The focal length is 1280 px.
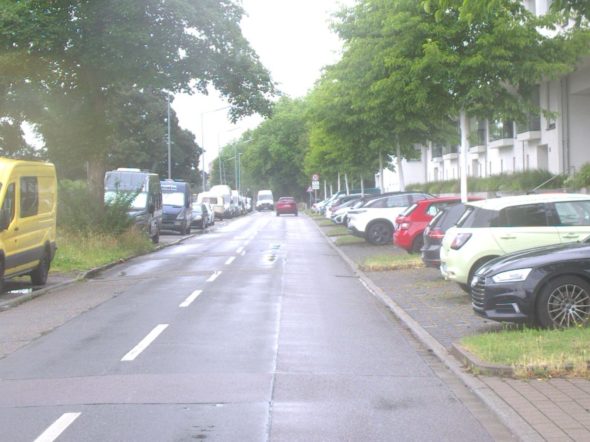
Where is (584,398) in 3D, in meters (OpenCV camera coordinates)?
(2.23, 1.36, 9.85)

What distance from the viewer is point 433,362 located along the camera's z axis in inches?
506

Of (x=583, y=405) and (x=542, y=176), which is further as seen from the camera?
(x=542, y=176)

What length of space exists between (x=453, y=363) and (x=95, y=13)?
91.0ft

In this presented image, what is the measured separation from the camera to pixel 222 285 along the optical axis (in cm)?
2372

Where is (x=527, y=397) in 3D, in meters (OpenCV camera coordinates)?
(1.82, 1.37, 10.04)

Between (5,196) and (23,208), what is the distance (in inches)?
20.6

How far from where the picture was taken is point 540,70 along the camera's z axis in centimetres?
2750

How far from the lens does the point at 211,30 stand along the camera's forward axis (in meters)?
37.0

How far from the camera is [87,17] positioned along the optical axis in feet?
125

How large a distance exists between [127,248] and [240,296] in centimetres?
1732

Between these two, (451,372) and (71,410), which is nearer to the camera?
(71,410)

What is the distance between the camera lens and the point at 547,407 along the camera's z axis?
954 centimetres

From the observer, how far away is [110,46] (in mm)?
35980

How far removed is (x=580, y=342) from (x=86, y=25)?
2823 cm

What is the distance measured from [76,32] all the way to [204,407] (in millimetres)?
26869

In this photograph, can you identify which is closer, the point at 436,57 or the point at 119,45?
the point at 436,57

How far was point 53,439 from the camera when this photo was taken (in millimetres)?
8356

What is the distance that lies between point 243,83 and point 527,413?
29393 millimetres

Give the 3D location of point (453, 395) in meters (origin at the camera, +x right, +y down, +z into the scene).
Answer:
(1.29, 1.42, 10.43)

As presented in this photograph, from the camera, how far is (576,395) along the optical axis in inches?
393

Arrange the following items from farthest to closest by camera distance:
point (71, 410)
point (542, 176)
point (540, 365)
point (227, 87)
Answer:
point (542, 176)
point (227, 87)
point (540, 365)
point (71, 410)

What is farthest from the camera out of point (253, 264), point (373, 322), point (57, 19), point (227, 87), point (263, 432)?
point (227, 87)
